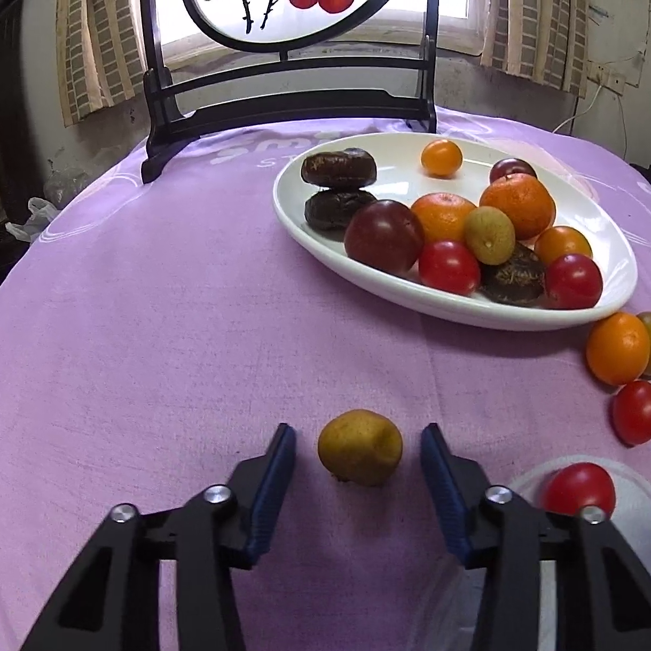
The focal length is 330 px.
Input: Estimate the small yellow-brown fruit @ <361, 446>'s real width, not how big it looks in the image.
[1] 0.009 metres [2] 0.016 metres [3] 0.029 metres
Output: 3
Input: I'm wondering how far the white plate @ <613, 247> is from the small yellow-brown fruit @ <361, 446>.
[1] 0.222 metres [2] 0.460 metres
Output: 1
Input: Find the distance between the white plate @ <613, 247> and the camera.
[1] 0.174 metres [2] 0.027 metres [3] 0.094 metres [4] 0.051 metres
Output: 1
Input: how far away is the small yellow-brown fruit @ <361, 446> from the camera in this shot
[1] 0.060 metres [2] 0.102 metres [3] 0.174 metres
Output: 2
